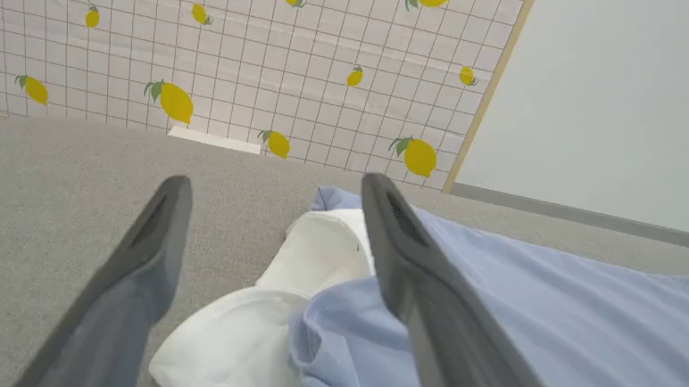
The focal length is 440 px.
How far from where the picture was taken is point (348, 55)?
3.125 ft

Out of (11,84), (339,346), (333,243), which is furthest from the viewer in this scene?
(11,84)

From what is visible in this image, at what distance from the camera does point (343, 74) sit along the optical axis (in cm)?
97.3

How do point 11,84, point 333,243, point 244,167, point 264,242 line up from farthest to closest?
point 11,84 > point 244,167 > point 264,242 > point 333,243

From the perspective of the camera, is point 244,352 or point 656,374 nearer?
point 244,352

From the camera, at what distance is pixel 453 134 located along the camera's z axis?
42.19 inches

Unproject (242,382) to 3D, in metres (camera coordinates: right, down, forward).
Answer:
(-0.056, 0.103, 0.239)

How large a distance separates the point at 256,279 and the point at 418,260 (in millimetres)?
255

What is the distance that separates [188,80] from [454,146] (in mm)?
641

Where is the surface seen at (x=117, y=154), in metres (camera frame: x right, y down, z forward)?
(-0.237, -0.040, 0.424)

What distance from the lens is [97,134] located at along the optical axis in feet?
1.485

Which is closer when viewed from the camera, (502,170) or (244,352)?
(244,352)

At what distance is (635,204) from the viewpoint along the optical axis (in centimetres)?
144.5

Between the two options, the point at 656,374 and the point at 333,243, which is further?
the point at 656,374

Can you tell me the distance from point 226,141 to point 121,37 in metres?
0.335

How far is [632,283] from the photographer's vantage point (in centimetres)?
49.3

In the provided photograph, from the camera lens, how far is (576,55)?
46.77 inches

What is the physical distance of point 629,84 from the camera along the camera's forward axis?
4.074 ft

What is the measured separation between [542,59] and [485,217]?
2.670 ft

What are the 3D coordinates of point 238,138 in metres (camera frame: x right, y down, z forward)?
(-0.254, -0.133, 1.026)

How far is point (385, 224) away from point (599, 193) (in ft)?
4.926

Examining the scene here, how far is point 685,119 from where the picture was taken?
51.71 inches
